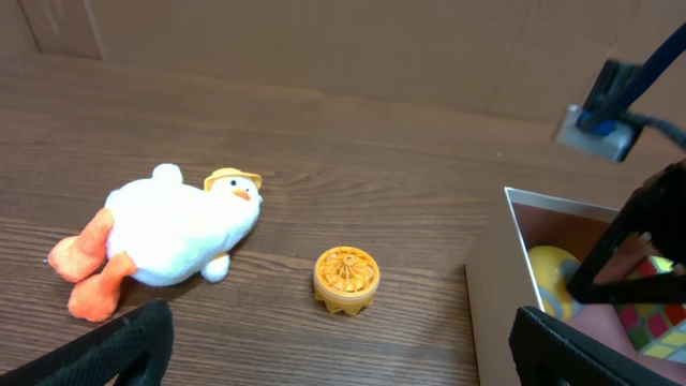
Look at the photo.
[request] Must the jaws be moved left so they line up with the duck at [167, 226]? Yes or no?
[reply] yes
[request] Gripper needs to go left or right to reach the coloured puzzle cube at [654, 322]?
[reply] right
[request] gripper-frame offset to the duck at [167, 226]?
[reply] left: 4.7 inches, then down: 2.0 inches, then forward: 5.2 inches
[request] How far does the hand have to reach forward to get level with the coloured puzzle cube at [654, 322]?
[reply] 4.8 inches
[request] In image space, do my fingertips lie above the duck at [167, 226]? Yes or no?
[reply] no
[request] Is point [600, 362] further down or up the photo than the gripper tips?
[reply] down
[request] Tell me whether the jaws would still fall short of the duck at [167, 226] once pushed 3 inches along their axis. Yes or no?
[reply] yes
